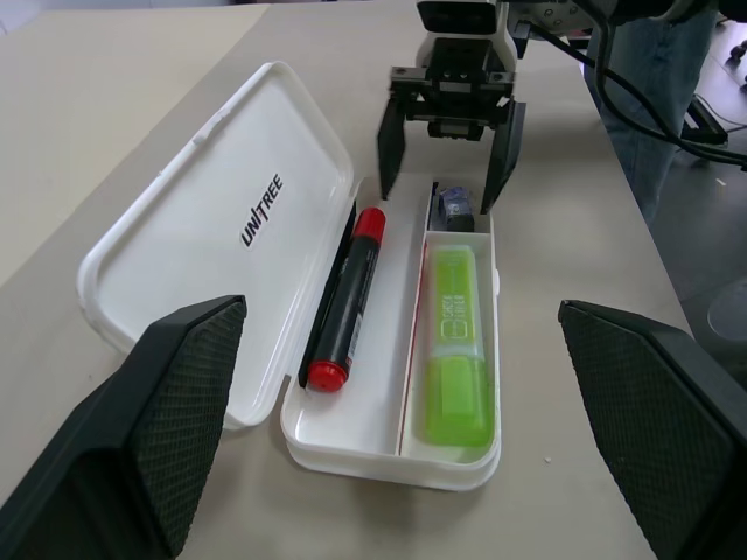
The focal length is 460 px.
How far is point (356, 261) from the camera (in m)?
0.24
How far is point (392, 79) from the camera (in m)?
0.28
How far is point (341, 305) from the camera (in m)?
0.22
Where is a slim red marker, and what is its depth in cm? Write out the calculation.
Position in the image: (347, 299)
Edge pixels: (334, 295), (366, 306)
Apparent span = √((366 − 334)² + (306 − 295)²) = 34 px
Actual span ≈ 1.7 cm
Depth = focal length × actual span ÷ apparent span = 460 × 1.7 ÷ 34 = 23.0 cm
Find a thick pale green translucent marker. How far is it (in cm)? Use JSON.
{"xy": [454, 351], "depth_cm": 20.7}
